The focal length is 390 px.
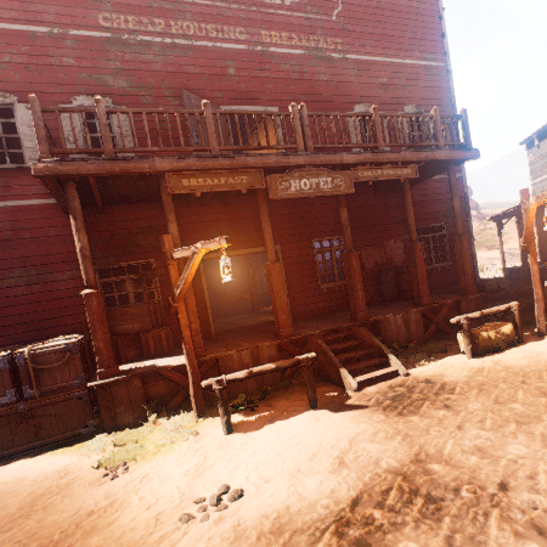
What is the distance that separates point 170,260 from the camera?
708cm

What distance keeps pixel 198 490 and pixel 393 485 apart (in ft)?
7.33

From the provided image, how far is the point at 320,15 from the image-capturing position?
1281 cm

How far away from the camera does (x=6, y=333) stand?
9.38m

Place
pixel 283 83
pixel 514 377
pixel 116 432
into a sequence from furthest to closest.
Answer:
1. pixel 283 83
2. pixel 116 432
3. pixel 514 377

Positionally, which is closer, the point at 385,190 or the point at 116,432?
the point at 116,432

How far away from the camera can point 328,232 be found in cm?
1230

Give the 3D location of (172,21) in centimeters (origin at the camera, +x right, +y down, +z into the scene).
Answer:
(-263, -666, 1126)

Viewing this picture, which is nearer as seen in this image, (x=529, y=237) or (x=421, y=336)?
(x=529, y=237)

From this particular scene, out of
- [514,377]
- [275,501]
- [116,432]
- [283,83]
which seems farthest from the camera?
[283,83]

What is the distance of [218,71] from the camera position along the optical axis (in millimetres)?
11555

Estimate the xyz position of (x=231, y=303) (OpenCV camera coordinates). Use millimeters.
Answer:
(-2088, 1625, 20338)

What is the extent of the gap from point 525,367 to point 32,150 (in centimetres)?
1155

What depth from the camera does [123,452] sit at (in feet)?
19.0

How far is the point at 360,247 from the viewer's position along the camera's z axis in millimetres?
12636

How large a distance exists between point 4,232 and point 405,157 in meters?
9.52

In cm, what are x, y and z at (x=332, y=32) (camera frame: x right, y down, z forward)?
(194, -758, 1290)

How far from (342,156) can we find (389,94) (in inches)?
245

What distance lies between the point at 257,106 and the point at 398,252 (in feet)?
20.9

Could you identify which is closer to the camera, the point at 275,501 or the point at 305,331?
the point at 275,501

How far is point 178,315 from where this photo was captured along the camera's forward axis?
280 inches

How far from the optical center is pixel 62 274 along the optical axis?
986 centimetres

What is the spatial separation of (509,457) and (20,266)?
1035 cm
